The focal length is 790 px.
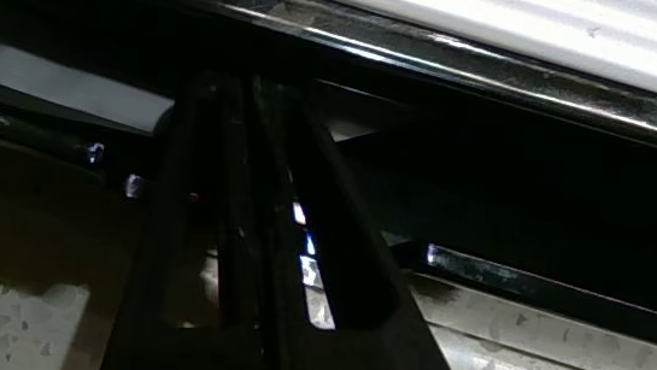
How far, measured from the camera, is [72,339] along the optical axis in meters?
0.15

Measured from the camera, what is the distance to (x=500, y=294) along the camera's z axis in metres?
0.11

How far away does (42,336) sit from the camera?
0.15 m

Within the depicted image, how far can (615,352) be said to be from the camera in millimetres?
128

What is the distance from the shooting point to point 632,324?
0.372ft

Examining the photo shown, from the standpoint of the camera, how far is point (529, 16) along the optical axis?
4.24 inches

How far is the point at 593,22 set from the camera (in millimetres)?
109

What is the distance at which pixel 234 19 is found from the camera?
10.1cm

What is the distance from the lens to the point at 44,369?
146 mm
